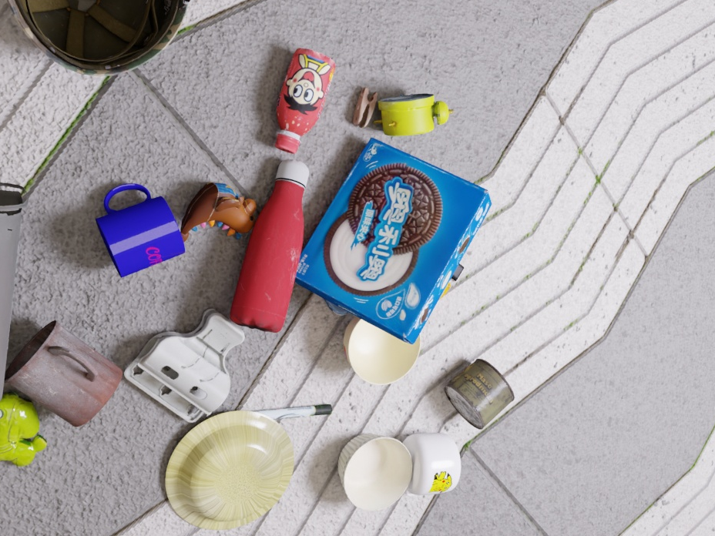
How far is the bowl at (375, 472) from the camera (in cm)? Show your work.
Edges: (374, 434), (374, 511)
True span ≈ 11.8 cm
Span in the image = 511 - 434 = 77 px
Focal length ≈ 710 px
Depth = focal length × true span / span in the image = 710 × 11.8 / 77 = 108.8 cm
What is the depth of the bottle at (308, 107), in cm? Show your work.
Edges: (318, 52), (284, 151)
True span ≈ 14.4 cm
Span in the image = √((318 - 284)² + (151 - 52)²) = 105 px
Depth = focal length × true span / span in the image = 710 × 14.4 / 105 = 97.4 cm
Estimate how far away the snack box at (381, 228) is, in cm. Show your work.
Edges: (428, 162), (354, 315)
True span ≈ 24.0 cm
Span in the image = √((428 - 354)² + (315 - 162)²) = 170 px
Depth = focal length × true span / span in the image = 710 × 24.0 / 170 = 100.2 cm
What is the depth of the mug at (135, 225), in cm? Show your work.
Edges: (122, 184), (153, 265)
True span ≈ 10.9 cm
Span in the image = √((153 - 122)² + (265 - 184)²) = 87 px
Depth = focal length × true span / span in the image = 710 × 10.9 / 87 = 89.0 cm
